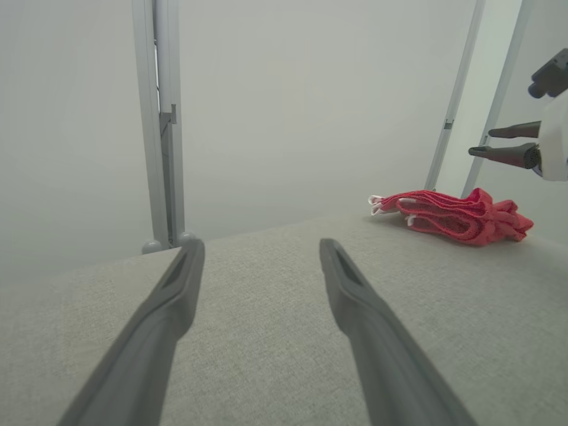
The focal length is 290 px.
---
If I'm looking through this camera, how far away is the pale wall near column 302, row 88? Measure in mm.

About 666 mm

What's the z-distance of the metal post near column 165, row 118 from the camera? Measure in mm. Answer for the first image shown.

About 518 mm

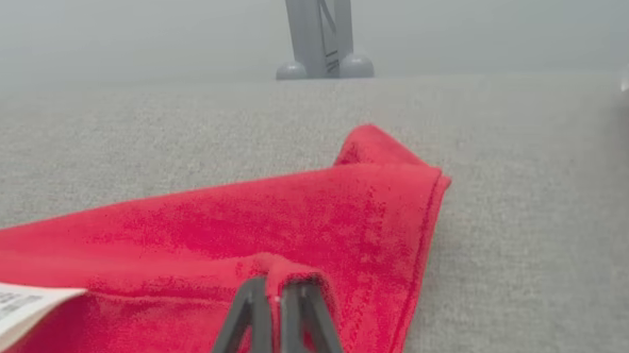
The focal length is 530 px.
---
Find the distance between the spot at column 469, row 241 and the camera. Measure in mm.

About 197 mm

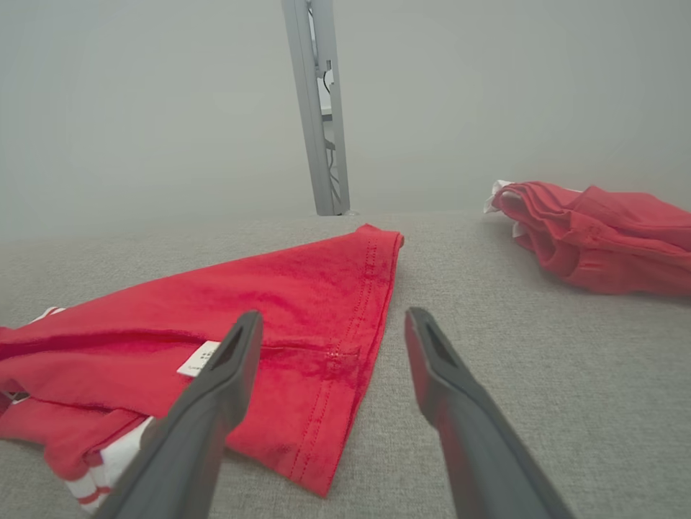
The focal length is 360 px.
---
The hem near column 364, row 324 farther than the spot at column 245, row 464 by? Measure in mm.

About 60 mm

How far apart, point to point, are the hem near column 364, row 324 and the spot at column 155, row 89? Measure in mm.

About 626 mm

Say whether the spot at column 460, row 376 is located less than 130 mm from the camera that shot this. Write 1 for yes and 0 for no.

1

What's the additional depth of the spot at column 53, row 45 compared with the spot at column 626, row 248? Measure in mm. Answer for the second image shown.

About 473 mm

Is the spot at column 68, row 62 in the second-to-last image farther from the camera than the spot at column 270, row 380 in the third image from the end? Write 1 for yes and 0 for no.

1

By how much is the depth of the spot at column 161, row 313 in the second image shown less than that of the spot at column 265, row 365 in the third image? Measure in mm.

32 mm

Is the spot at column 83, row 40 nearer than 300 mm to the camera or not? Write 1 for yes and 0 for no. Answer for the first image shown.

0

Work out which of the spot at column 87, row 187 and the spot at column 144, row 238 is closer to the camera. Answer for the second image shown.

The spot at column 144, row 238

